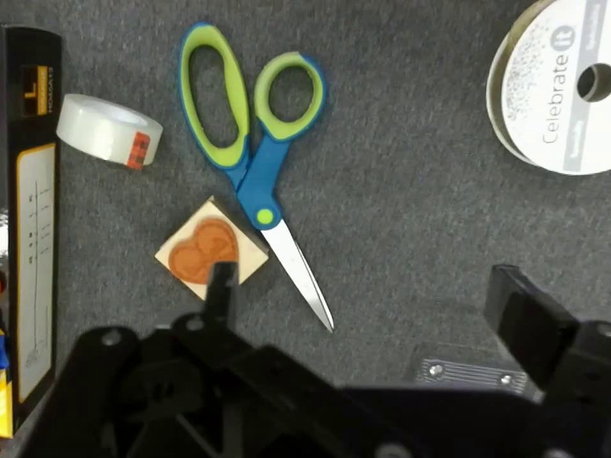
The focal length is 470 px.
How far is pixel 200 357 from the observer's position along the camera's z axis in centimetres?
10.1

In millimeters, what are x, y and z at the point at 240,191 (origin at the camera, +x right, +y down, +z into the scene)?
(-40, -23, 283)

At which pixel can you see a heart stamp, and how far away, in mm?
(202, 247), 281 mm

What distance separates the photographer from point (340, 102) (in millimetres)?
278

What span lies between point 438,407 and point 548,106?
224 mm

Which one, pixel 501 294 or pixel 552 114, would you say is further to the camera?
pixel 552 114

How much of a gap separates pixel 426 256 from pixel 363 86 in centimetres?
11.6

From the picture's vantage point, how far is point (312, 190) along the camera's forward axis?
0.965 feet

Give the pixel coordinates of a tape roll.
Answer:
(105, 130)

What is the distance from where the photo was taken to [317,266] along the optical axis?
311 millimetres

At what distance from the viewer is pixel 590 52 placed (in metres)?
0.25

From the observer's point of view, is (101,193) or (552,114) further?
(101,193)

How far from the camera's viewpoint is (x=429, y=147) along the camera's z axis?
28.7cm

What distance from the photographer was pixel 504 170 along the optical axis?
0.959 ft

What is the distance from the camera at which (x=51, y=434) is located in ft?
0.25

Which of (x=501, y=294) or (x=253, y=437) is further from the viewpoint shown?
(x=501, y=294)

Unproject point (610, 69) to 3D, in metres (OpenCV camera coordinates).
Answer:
(0.163, -0.085, 0.259)

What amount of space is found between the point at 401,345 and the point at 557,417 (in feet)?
0.85

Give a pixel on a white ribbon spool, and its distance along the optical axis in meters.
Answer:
(547, 102), 0.260 meters

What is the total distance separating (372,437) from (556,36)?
0.25 m

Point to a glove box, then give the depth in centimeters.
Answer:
(32, 254), 26.9 centimeters
